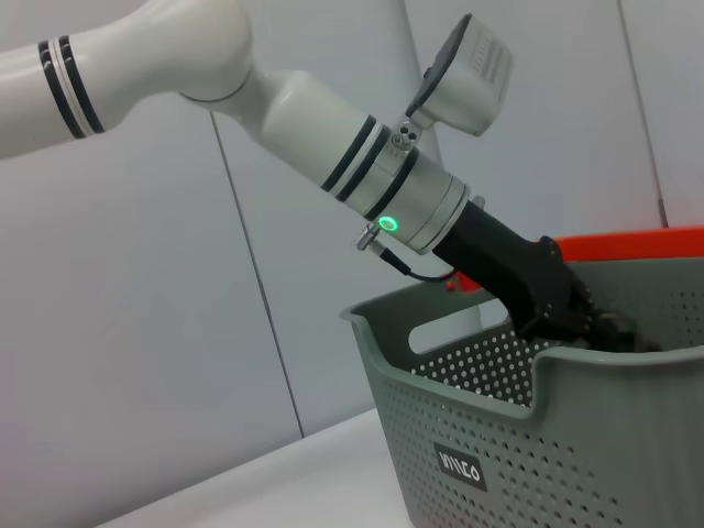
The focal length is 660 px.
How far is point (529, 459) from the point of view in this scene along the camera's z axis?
35.3 centimetres

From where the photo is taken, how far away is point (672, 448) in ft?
0.901

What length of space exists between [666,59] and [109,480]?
0.745 meters

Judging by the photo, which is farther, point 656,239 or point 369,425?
point 369,425

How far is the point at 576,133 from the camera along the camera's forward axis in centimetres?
65.4

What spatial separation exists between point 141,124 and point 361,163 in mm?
443

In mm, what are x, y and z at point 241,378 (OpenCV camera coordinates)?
(-154, 148, 871)

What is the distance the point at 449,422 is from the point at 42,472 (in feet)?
1.903

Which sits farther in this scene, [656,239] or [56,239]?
[56,239]

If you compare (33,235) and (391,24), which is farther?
(391,24)

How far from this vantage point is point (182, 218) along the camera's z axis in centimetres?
83.6

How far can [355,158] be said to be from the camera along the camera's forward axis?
0.475 m

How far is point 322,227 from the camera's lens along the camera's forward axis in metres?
0.904

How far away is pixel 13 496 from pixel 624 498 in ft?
2.360

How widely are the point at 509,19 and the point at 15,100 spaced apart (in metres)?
0.491

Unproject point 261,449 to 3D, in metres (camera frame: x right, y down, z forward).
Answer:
(-0.129, 0.243, 0.885)

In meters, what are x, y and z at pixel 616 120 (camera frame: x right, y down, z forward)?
(0.230, -0.130, 0.600)

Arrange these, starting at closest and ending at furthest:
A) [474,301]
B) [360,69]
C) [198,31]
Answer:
[198,31] < [474,301] < [360,69]

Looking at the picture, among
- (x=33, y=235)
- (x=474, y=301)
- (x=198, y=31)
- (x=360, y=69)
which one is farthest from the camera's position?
(x=360, y=69)

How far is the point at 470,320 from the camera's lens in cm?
99.3

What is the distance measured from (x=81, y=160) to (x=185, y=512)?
1.389ft

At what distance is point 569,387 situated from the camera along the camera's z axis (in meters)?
0.304

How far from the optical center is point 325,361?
91.3 centimetres
